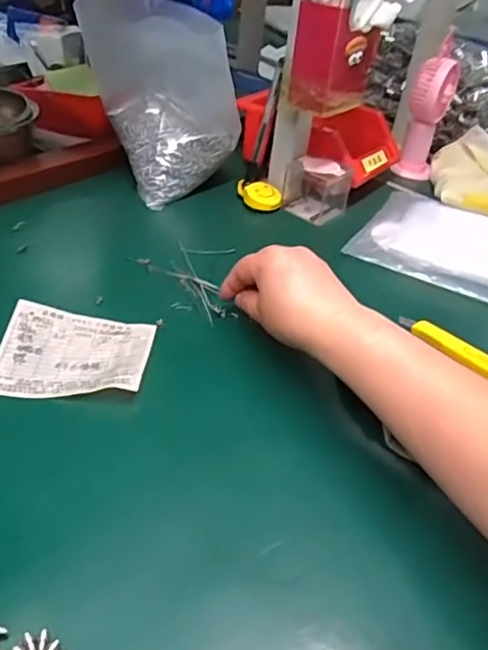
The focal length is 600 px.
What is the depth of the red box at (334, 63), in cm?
59.8
